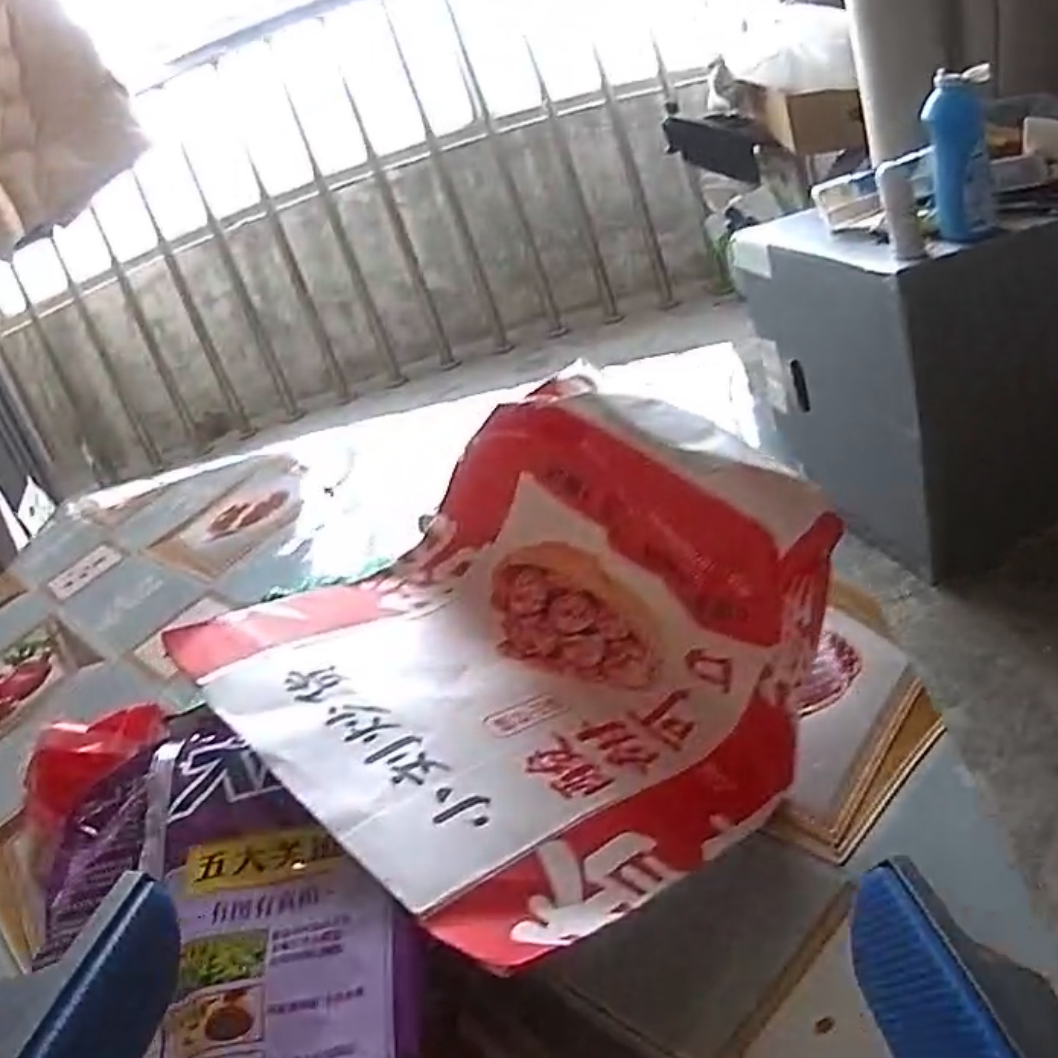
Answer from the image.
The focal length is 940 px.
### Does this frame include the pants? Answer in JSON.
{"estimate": false}

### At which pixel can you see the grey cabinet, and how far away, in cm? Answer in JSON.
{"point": [1023, 360], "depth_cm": 96.0}

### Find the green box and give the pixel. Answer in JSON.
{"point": null}

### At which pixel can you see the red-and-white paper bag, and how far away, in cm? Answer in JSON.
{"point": [536, 679], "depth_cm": 30.6}

